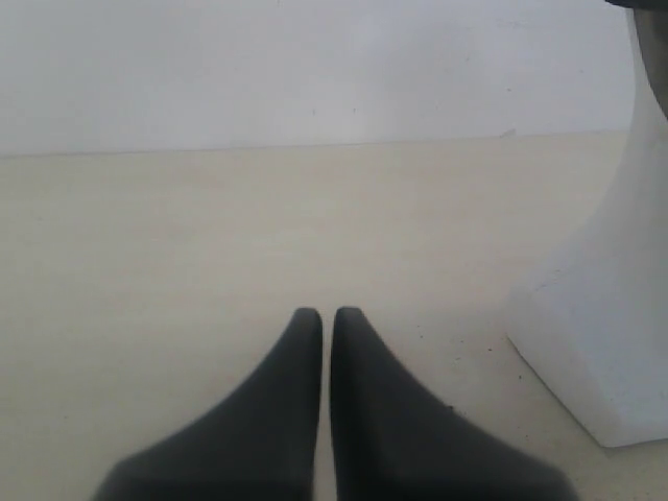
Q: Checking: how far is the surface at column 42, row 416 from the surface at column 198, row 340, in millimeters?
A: 108 millimeters
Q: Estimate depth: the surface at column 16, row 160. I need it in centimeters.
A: 63.2 centimeters
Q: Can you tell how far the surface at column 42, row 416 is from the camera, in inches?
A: 13.1 inches
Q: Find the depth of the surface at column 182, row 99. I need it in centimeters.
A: 60.5 centimeters
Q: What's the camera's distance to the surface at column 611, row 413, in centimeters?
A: 31.0 centimeters
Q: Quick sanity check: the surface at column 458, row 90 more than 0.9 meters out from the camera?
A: no
